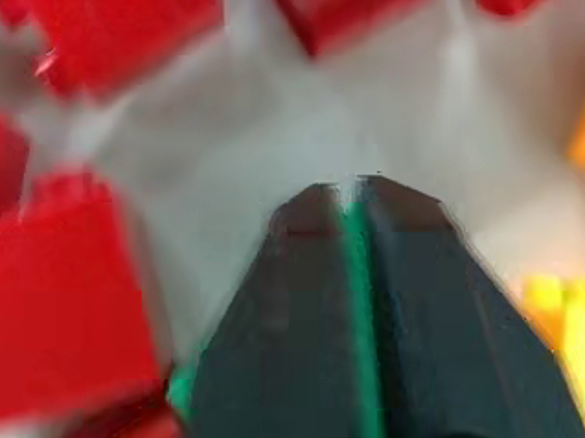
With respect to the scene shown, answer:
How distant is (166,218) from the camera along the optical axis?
4.93 inches

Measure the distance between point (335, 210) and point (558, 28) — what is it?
0.073m

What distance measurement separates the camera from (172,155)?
12.6 centimetres

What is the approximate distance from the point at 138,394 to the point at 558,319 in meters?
0.062

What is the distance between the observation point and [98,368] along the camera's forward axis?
3.94 inches

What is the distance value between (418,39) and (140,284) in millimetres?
66

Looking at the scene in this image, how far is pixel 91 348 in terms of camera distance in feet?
0.329

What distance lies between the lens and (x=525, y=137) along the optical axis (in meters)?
0.129

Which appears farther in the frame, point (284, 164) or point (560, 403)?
point (284, 164)

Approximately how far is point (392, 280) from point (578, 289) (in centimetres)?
4.6

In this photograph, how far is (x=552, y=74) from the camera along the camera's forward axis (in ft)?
0.427

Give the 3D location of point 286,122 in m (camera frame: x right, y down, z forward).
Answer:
(-0.001, -0.017, 0.128)

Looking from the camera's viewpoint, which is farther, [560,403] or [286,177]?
[286,177]

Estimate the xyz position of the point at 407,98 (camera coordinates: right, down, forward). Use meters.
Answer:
(0.021, -0.022, 0.129)

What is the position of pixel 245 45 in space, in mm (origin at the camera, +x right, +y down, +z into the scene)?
(-8, -31, 128)

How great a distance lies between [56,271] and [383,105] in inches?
2.46

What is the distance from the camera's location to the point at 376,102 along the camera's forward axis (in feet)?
0.423

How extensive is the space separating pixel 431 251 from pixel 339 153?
55mm

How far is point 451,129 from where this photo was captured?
12.9 centimetres

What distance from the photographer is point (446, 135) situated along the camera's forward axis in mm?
129
